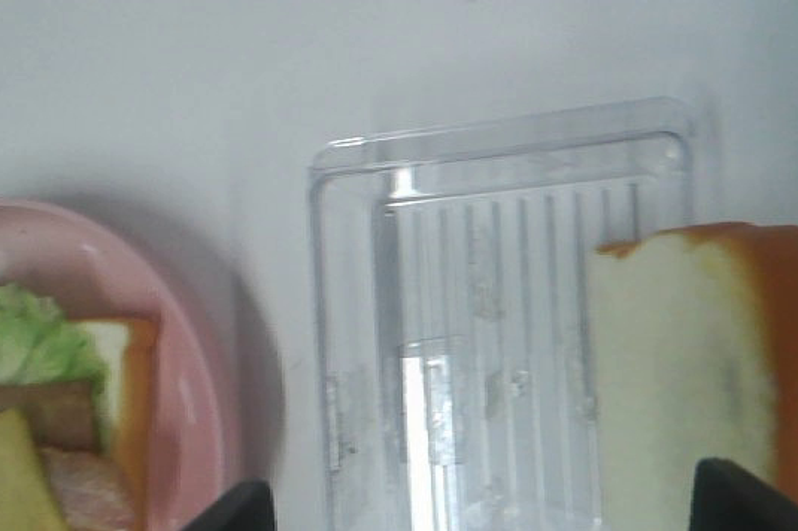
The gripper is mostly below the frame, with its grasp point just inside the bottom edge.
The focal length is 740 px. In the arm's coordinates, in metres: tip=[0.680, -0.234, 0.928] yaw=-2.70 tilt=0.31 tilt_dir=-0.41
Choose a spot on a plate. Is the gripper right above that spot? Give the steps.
Plate: pixel (48, 249)
Going straight down, the gripper lands at: (553, 350)
Gap right in the picture ≈ -0.221 m
Gap up in the picture ≈ 0.038 m
Picture right, in the arm's axes = (cos(yaw), sin(yaw)) = (cos(-2.70), sin(-2.70)) = (-0.904, -0.427)
Picture up, in the arm's axes = (-sin(yaw), cos(yaw)) = (0.427, -0.904)
Move = gap right · picture right + gap up · picture up = -0.221 · (-0.904, -0.427) + 0.038 · (0.427, -0.904) = (0.216, 0.060) m
Goal = tip + move = (0.680, -0.234) + (0.216, 0.060) = (0.896, -0.174) m
Distance to move = √(0.216² + 0.060²) = 0.224 m
Lined up (within 0.02 m)? 0.224 ≥ 0.02, so no
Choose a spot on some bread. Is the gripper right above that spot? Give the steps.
Bread: pixel (725, 339)
Going straight down, the gripper lands at: (553, 350)
Gap right in the picture ≈ 0.048 m
Gap up in the picture ≈ 0.023 m
Picture right, in the arm's axes = (cos(yaw), sin(yaw)) = (cos(-2.70), sin(-2.70)) = (-0.904, -0.427)
Picture up, in the arm's axes = (-sin(yaw), cos(yaw)) = (0.427, -0.904)
Move = gap right · picture right + gap up · picture up = 0.048 · (-0.904, -0.427) + 0.023 · (0.427, -0.904) = (-0.034, -0.041) m
Goal = tip + move = (0.680, -0.234) + (-0.034, -0.041) = (0.646, -0.275) m
Distance to move = √((-0.034)² + (-0.041)²) = 0.053 m
Lined up (within 0.02 m)? 0.053 ≥ 0.02, so no
